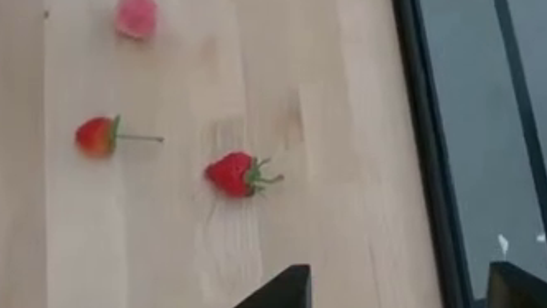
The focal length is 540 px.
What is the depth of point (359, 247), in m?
0.442
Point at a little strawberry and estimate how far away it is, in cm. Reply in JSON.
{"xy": [233, 173], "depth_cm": 37.9}
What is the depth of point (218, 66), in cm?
42.3
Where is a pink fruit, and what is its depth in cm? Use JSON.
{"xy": [137, 7], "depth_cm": 38.3}
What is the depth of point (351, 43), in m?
0.491
